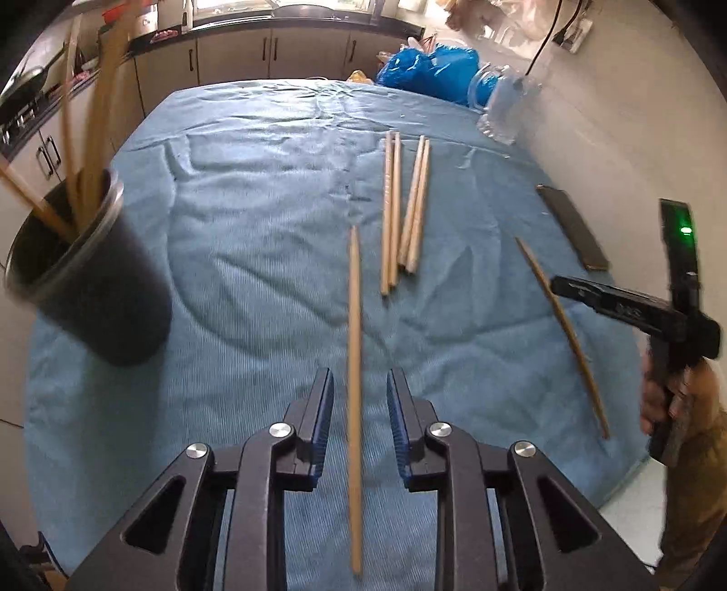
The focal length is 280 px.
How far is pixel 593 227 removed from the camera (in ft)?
1.346

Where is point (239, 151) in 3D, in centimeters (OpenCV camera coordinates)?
(-13.2, -16.6, 25.0)

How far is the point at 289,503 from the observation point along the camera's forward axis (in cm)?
12.1

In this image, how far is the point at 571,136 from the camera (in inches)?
15.82

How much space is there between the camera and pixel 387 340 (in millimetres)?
183

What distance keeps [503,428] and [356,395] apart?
109 millimetres

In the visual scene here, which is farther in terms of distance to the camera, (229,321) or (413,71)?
(413,71)

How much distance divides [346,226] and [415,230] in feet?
0.194

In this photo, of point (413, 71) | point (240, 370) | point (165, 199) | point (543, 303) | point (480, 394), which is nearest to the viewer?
point (240, 370)

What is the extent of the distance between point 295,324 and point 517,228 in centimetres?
26.8

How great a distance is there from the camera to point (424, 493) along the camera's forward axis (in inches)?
5.38

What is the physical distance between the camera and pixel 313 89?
0.365 meters

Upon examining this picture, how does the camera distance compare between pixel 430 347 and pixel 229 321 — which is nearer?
pixel 229 321

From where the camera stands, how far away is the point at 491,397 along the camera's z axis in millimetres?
176

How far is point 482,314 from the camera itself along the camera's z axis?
0.210 meters

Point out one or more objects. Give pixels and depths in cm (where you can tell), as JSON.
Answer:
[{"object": "blue bag", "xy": [427, 68], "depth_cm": 53.5}, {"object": "dark utensil cup", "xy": [91, 282]}]

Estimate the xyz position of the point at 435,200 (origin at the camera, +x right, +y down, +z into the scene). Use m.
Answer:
(0.076, -0.107, 0.267)

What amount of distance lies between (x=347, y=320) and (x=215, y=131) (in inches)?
11.64
